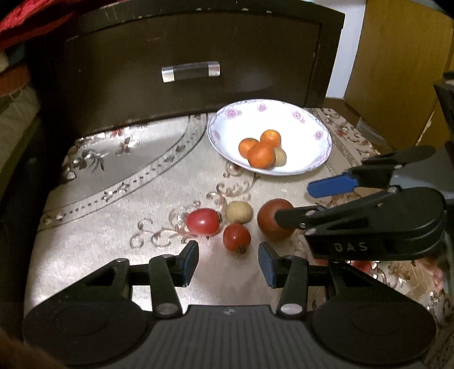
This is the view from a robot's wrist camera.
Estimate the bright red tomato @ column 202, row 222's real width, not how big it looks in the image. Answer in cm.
3.5
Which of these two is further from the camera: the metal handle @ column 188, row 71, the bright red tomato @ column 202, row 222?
metal handle
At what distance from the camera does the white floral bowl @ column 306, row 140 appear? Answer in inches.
12.0
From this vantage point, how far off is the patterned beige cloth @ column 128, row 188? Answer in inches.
10.1
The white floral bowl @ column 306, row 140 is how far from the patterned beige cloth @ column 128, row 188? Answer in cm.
26.9
